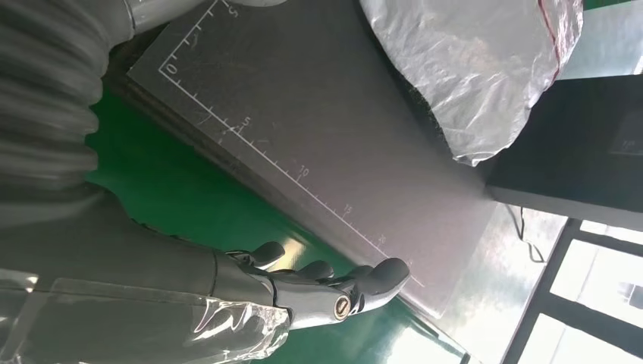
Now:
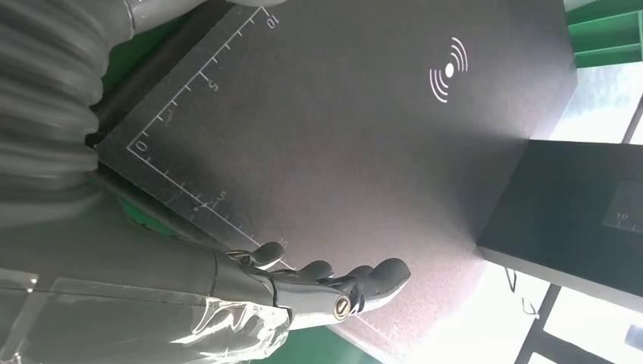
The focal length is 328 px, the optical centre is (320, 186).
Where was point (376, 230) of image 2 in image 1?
[390, 164]
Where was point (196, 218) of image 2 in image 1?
[224, 141]
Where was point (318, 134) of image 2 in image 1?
[332, 65]
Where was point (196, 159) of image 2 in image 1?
[221, 84]
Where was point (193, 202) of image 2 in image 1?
[221, 126]
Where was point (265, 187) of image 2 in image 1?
[286, 115]
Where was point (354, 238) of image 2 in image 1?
[369, 170]
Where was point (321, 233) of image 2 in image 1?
[339, 163]
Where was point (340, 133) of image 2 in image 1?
[352, 65]
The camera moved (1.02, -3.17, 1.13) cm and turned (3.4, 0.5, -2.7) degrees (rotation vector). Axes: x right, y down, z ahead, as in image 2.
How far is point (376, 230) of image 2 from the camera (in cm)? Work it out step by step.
Match in image 1: (390, 164)
Lens distortion: small
Without the rotation = (390, 164) rotated by (-3.4, -0.5, 2.7) degrees = (387, 187)
Shift in y = 187 - 230 = -43 px
Pixels from centre = 187 - 186 = 1 px
Depth = (focal length * move down - pixels from centre * move ahead) / shift = (328 * (-3.17) - 1 * 1.13) / (-43) = (-1039.76 - 1.13) / (-43) = -1040.89 / (-43) = 24.2 cm
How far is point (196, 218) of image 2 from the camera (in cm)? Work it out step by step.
Match in image 1: (224, 141)
Lens distortion: small
Without the rotation = (224, 141) rotated by (-3.4, -0.5, 2.7) degrees = (223, 156)
Shift in y = 156 - 218 = -62 px
Pixels from centre = 156 - 186 = -30 px
Depth = (focal length * move down - pixels from centre * move ahead) / shift = (328 * (-3.17) - (-30) * 1.13) / (-62) = (-1039.76 - (-33.9)) / (-62) = -1005.86 / (-62) = 16.2 cm
